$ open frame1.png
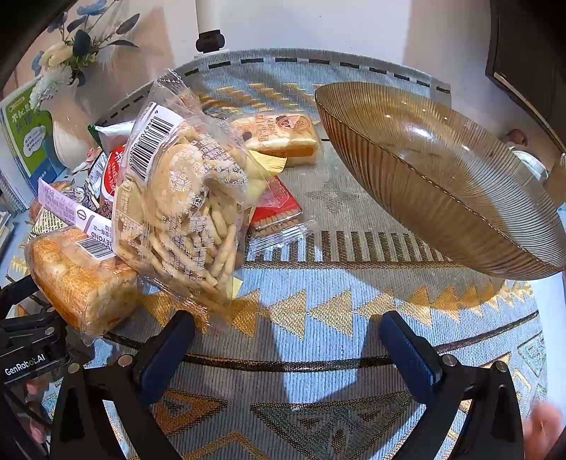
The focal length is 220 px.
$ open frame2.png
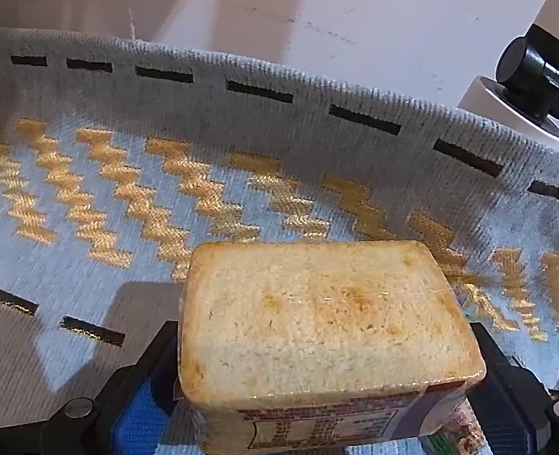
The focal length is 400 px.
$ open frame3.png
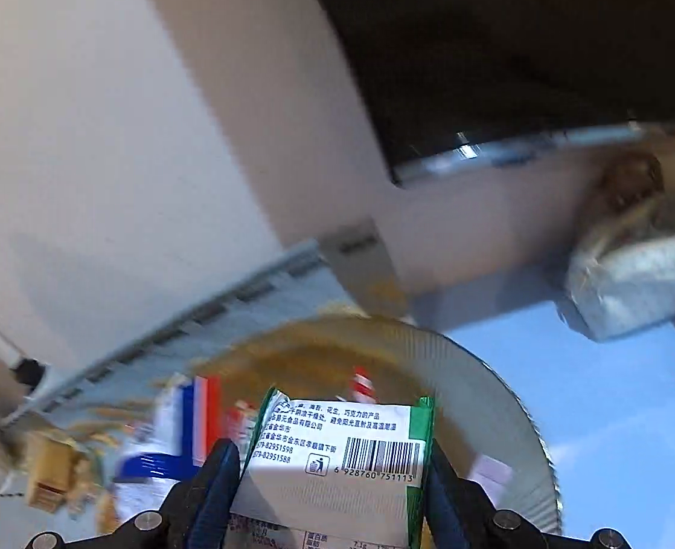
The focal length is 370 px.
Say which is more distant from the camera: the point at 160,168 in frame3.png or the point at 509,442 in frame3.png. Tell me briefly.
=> The point at 160,168 in frame3.png, I'd say.
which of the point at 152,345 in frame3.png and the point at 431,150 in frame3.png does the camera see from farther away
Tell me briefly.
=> The point at 152,345 in frame3.png lies farther out.
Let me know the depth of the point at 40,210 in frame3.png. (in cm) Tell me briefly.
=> Close to 25.7 centimeters.
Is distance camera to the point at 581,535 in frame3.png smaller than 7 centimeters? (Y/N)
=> N
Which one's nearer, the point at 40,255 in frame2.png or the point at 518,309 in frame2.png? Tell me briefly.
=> The point at 40,255 in frame2.png, I think.
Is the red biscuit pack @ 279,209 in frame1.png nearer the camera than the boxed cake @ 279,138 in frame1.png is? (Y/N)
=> Y
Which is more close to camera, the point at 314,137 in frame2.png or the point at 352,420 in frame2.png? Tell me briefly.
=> Looks like the point at 352,420 in frame2.png.
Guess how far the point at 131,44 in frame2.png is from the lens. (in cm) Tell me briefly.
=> I'd say 13.9 centimeters.
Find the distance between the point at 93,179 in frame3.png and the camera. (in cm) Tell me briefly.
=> Around 25.3 centimeters.
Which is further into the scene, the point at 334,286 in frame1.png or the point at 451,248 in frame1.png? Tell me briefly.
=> The point at 334,286 in frame1.png, it's more distant.
